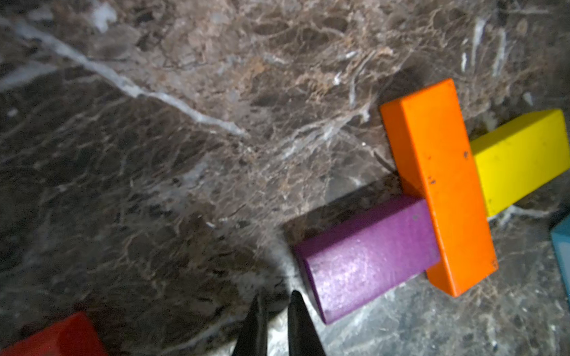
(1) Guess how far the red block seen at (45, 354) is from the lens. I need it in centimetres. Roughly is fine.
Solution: 6 cm
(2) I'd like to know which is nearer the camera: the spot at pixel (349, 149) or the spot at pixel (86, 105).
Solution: the spot at pixel (86, 105)
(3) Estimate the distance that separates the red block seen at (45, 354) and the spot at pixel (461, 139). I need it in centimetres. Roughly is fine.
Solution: 17 cm
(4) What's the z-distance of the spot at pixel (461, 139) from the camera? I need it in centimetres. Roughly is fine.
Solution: 10 cm
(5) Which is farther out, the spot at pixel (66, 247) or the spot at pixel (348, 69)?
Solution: the spot at pixel (348, 69)
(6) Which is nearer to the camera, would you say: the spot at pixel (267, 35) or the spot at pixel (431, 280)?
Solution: the spot at pixel (267, 35)
